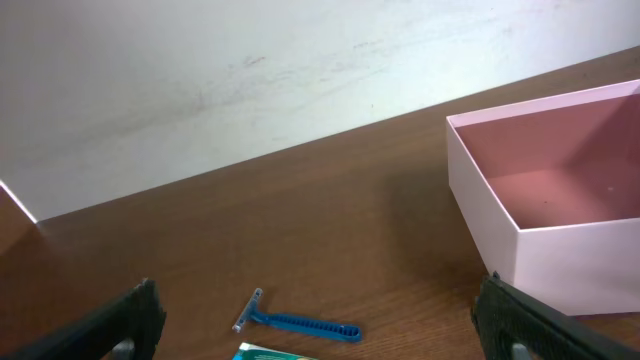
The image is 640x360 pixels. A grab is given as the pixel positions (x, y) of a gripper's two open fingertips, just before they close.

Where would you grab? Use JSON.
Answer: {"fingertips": [[273, 343], [288, 305]]}

